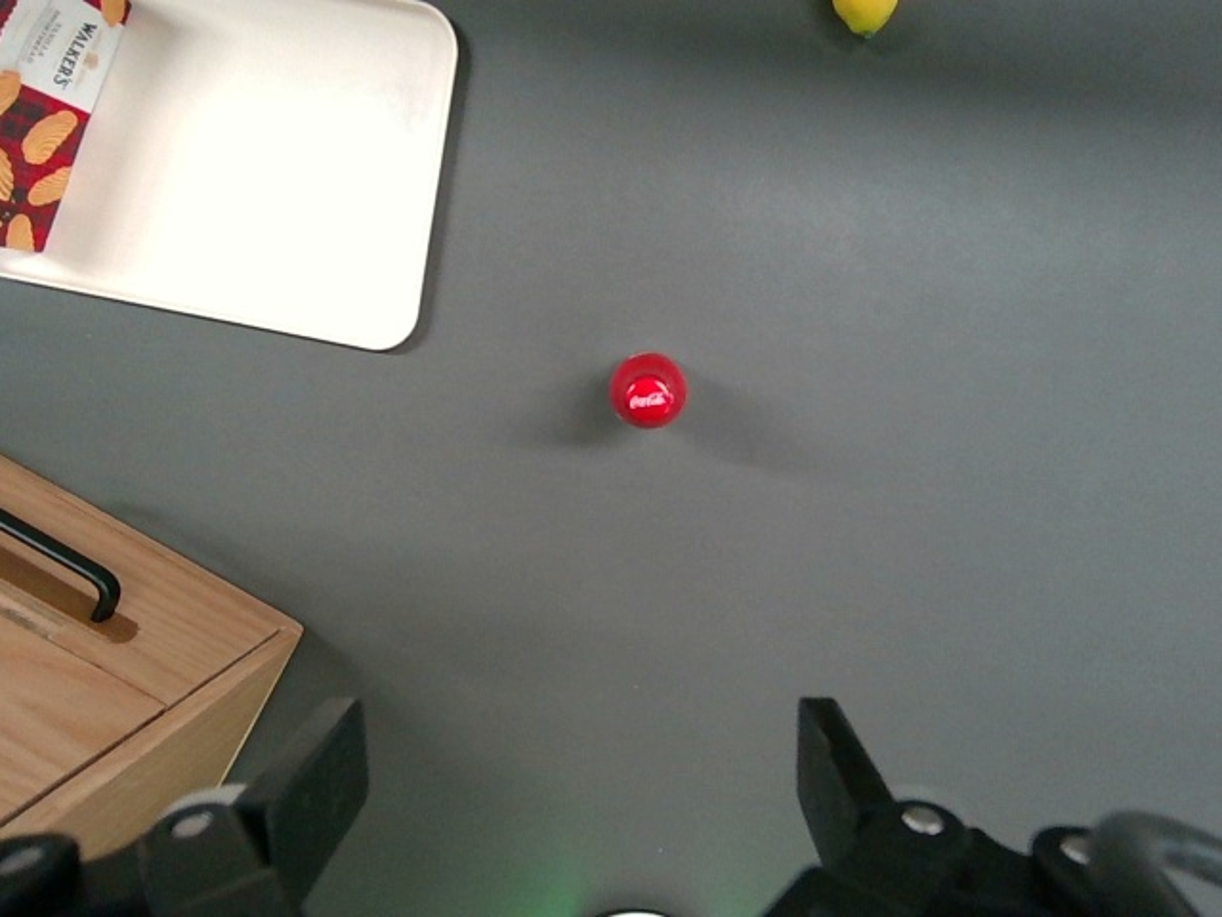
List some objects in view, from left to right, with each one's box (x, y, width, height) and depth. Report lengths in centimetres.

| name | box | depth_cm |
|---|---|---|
| white tray | [0, 0, 456, 350] | 57.8 |
| wooden drawer box | [0, 458, 302, 398] | 44.3 |
| red Coca-Cola bottle | [611, 352, 76, 76] | 43.2 |

